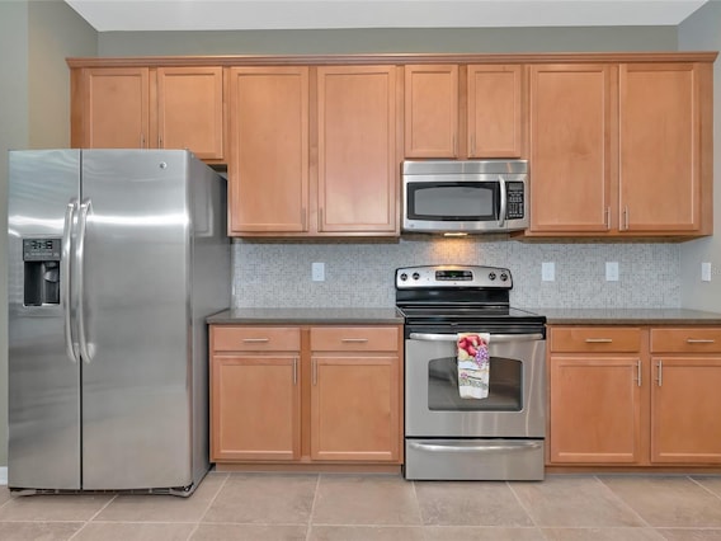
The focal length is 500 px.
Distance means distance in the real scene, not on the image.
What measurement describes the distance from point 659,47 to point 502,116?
4.32 ft

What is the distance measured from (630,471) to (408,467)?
1.26 m

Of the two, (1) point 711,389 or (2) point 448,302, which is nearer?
(1) point 711,389

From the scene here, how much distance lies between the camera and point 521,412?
9.08 feet

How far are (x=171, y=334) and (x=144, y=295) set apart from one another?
0.24m

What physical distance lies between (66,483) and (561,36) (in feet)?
13.1

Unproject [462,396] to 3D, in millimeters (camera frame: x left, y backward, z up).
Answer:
(-553, -2726, -685)

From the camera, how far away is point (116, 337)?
8.09ft

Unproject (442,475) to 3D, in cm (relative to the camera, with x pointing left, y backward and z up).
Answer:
(-45, -275, -112)

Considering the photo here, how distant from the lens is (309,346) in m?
2.81

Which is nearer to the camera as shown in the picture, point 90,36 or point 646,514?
point 646,514

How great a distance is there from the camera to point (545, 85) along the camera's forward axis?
307 centimetres

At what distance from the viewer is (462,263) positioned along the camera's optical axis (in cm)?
344

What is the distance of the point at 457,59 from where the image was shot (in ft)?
10.0

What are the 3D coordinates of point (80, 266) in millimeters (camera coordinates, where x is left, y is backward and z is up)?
(1377, -2424, 22)

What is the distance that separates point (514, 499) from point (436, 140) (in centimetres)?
206

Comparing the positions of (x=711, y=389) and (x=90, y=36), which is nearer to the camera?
(x=711, y=389)

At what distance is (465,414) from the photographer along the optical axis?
2764mm

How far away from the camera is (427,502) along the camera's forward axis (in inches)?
99.5

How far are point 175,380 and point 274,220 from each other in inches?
44.1

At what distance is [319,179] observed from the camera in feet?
10.1
